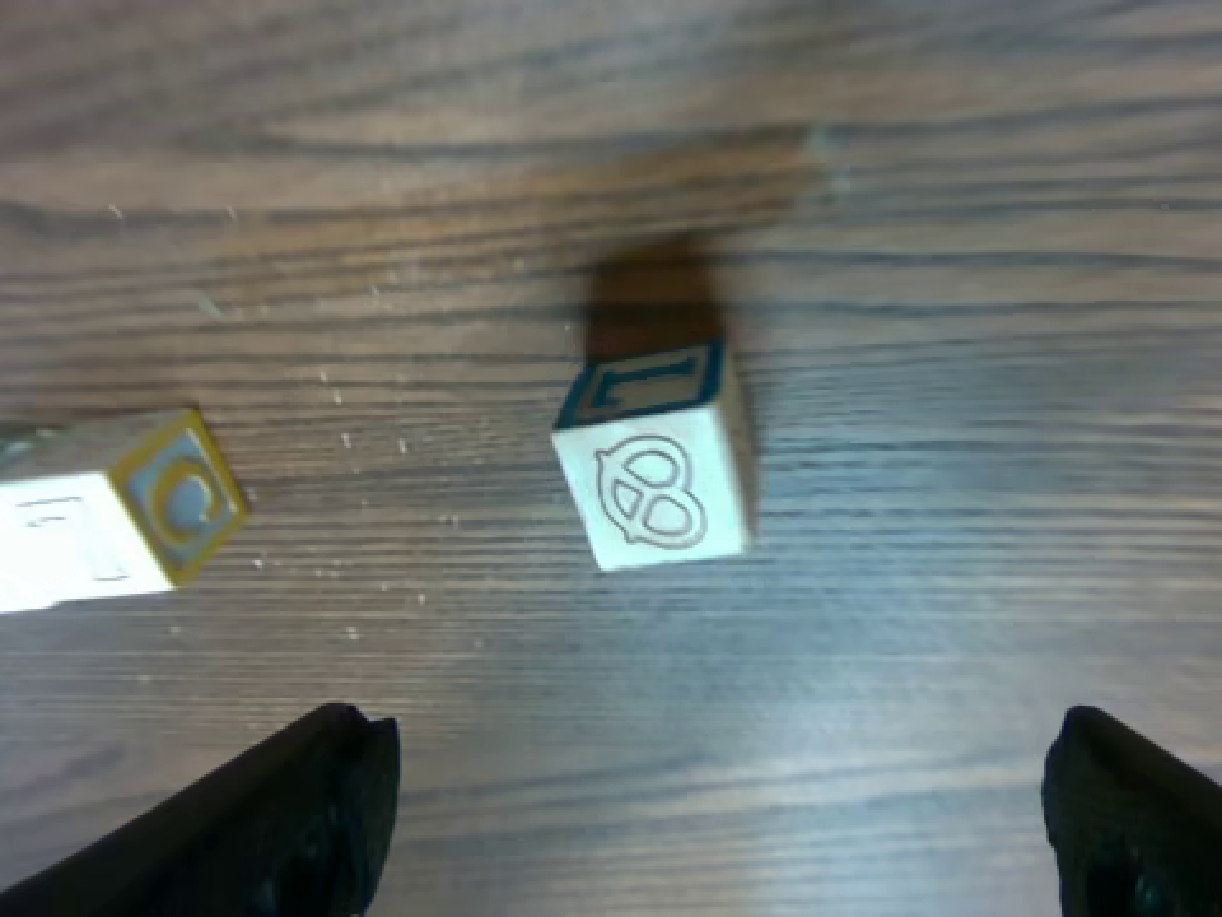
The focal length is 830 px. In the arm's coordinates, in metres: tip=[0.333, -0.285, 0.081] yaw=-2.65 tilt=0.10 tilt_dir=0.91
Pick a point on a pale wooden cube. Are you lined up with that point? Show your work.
Pale wooden cube: at (650, 436)
Going straight down, the gripper lands at: (714, 504)
Error right in the picture ≈ -0.011 m
Error up in the picture ≈ 0.013 m
Picture right, in the arm's axes = (cos(yaw), sin(yaw)) = (cos(-2.65), sin(-2.65)) = (-0.882, -0.472)
Picture up, in the arm's axes = (-sin(yaw), cos(yaw)) = (0.472, -0.882)
Move = error right × picture right + error up × picture up = -0.011 × (-0.882, -0.472) + 0.013 × (0.472, -0.882) = (0.016, -0.006) m
New position = tip + move = (0.333, -0.285) + (0.016, -0.006) = (0.349, -0.291) m
Length of the move = √(0.016² + (-0.006)²) = 0.017 m
Lined up (within 0.02 m)? 0.017 < 0.02, so yes
